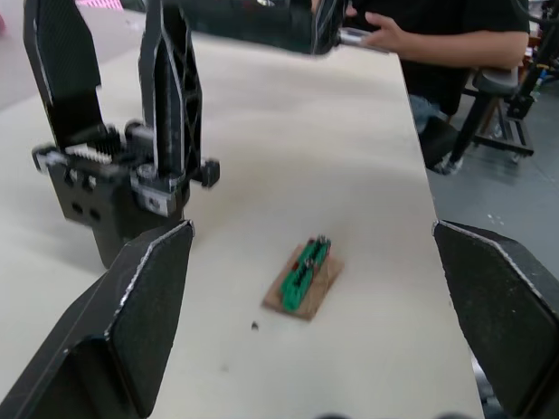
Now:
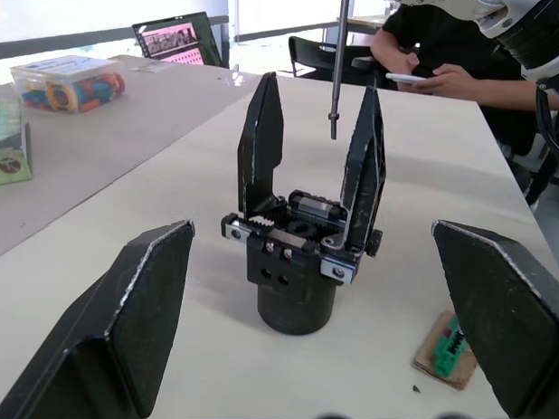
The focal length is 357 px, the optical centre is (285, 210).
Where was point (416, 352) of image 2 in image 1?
[267, 292]
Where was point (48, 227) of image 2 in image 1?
out of view
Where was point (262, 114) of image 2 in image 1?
[42, 12]
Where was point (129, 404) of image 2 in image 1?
on the gripper
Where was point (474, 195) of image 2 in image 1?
[368, 140]
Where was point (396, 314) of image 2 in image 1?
[256, 254]
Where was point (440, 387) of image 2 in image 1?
[283, 322]
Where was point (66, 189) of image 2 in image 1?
out of view
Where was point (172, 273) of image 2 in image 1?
on the gripper
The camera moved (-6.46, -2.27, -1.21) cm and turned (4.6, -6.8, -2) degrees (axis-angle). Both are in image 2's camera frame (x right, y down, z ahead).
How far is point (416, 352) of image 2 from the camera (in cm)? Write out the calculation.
Match in image 1: (267, 292)
Lens distortion: small
Corrected for the turn = (267, 292) rotated by (-4.6, 6.8, 2) degrees = (306, 323)
Disparity in x = 306 - 416 = -110 px
Pixels from centre = 306 - 285 = 21 px
Depth = (focal length * move right - pixels from centre * move ahead) / disparity = (357 * (-6.46) - 21 * (-1.21)) / (-110) = (-2306.22 - (-25.41)) / (-110) = -2280.81 / (-110) = 20.7 cm
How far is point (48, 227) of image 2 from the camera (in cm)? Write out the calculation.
Match in image 1: out of view, so can't triangulate
Depth by eye ~ 28.7 cm
